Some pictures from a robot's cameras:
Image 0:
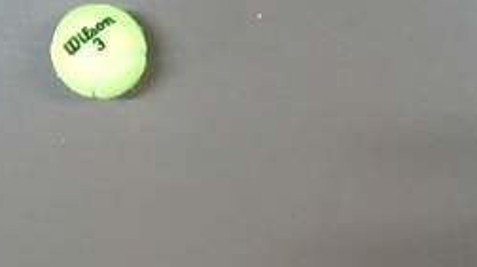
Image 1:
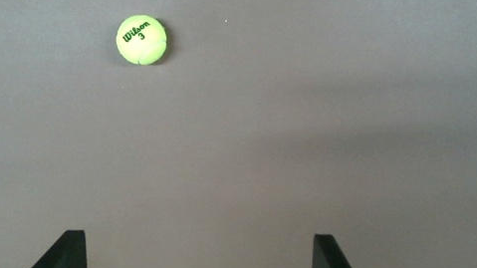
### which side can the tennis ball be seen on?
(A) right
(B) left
B

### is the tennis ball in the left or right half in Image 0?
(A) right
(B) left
B

